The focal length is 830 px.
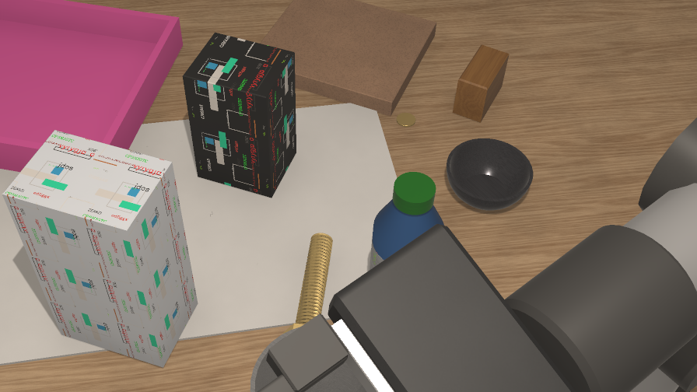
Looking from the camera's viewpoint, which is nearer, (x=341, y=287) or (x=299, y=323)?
(x=299, y=323)

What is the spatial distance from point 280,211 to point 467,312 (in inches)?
17.12

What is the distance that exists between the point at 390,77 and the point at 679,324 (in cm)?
56.0

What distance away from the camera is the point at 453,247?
359 millimetres

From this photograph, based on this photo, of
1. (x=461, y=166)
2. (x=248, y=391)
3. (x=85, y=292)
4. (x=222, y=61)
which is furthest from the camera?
(x=461, y=166)

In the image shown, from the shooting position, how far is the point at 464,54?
93.2 centimetres

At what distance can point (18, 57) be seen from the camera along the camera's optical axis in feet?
2.932

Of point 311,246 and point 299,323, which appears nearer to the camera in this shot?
point 299,323

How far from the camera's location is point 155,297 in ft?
1.979

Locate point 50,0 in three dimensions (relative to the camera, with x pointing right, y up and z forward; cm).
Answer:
(-32.5, 21.4, 90.6)

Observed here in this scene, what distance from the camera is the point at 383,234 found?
2.004 feet

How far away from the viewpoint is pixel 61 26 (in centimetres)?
92.6

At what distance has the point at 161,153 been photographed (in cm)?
81.1

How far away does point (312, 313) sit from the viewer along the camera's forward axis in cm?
66.7

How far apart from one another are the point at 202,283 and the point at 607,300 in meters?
0.438

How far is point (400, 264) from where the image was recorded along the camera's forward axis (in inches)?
13.89

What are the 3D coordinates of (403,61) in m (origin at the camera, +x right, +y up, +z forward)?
(0.059, 0.145, 0.889)

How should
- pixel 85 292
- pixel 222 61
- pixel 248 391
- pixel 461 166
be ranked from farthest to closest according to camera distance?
pixel 461 166, pixel 222 61, pixel 248 391, pixel 85 292

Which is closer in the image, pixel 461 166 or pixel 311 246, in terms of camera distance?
pixel 311 246

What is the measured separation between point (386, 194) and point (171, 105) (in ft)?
0.819

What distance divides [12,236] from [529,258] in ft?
1.515

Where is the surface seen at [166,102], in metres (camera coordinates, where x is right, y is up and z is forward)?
(-0.189, 0.098, 0.864)

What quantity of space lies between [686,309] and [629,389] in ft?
0.136
